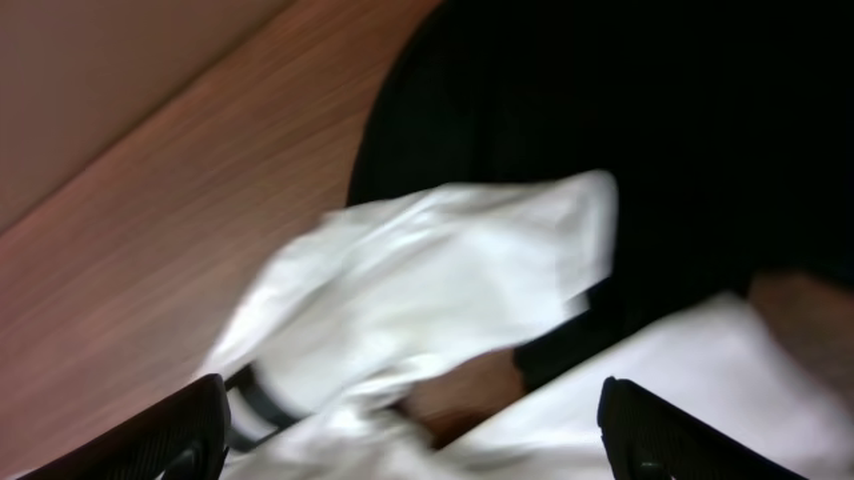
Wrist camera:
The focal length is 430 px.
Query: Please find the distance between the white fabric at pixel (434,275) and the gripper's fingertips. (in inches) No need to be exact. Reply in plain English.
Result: The gap between the jaw tips and the white fabric at pixel (434,275) is about 8 inches.
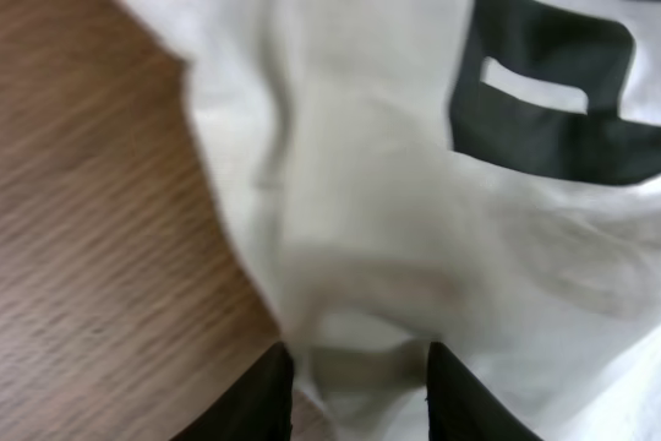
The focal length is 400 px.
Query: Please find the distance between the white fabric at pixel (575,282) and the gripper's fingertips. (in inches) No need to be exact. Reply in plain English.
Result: The gap between the jaw tips and the white fabric at pixel (575,282) is about 3 inches.
